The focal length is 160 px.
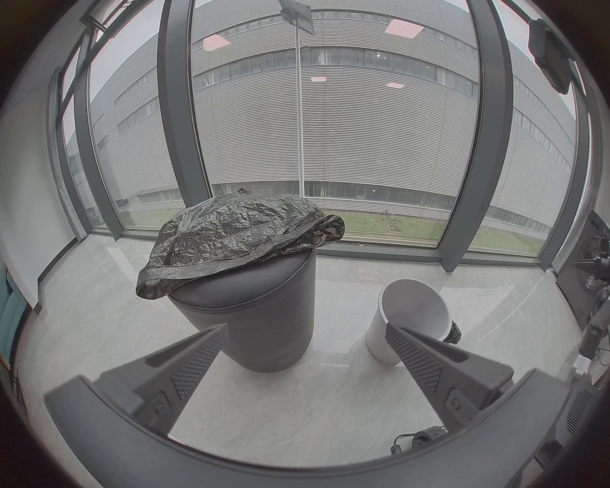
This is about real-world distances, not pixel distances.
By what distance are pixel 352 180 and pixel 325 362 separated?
76.6 cm

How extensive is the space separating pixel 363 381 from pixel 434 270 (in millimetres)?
726

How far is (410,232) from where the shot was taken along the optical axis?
0.853m

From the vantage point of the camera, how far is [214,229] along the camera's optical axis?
255 mm

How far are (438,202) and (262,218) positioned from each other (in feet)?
2.992

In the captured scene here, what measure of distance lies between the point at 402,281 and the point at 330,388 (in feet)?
1.358

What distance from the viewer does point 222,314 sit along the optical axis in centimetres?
19.4

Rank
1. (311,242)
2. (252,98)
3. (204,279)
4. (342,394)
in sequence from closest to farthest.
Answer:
(204,279) → (311,242) → (342,394) → (252,98)

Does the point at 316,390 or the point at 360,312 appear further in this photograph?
the point at 360,312

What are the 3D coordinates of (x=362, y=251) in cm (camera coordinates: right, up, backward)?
(31.8, -3.3, -89.1)

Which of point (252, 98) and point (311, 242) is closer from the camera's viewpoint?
point (311, 242)

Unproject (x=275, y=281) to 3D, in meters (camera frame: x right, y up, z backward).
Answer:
(-0.042, -0.050, -0.224)

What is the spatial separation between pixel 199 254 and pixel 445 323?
603 mm

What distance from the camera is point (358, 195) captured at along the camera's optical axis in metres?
0.778

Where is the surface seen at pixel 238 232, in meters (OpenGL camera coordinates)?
(-0.109, 0.021, -0.257)

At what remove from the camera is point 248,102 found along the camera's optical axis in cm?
57.5

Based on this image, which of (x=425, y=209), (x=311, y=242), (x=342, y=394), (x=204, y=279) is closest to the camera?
(x=204, y=279)

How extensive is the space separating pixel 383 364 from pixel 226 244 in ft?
2.024

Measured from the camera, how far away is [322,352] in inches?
20.47

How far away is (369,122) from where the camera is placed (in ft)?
1.872

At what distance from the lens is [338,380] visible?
0.440 m

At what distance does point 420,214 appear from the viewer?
77.7 cm
